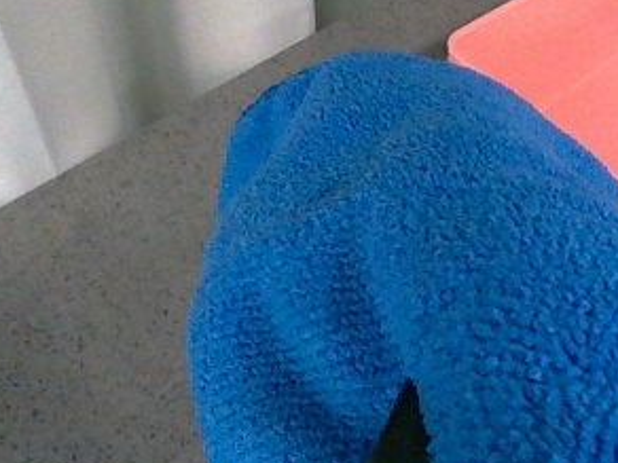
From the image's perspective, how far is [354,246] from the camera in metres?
0.117

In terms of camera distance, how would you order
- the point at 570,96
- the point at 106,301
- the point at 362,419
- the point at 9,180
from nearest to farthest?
the point at 362,419
the point at 106,301
the point at 9,180
the point at 570,96

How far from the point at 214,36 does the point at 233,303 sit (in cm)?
44.0

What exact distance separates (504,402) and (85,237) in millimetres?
432

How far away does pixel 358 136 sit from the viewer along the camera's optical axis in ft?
0.487

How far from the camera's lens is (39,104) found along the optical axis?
1.543 ft

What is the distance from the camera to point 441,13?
0.599 metres

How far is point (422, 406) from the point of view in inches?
3.14

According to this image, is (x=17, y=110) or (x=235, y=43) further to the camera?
(x=235, y=43)

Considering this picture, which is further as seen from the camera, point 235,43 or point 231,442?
point 235,43

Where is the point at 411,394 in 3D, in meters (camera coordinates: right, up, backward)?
(0.011, -0.017, -0.090)

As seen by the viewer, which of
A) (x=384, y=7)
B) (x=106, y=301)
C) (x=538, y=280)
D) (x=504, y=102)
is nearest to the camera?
(x=538, y=280)

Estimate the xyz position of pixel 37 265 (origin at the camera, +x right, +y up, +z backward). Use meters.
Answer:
(-0.147, -0.018, -0.470)

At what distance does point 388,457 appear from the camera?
77 mm

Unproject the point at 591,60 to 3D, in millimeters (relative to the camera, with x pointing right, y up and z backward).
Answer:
(181, 110, -529)

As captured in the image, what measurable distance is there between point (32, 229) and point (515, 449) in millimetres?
450

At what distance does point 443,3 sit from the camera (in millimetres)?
608

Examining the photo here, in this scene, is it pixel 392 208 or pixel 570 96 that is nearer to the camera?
pixel 392 208

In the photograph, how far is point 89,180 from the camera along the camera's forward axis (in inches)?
20.07

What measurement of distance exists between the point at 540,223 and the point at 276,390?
1.87 inches

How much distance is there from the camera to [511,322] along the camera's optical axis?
0.080 meters

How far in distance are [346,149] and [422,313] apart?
0.203 ft

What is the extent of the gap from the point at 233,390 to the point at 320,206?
0.099ft
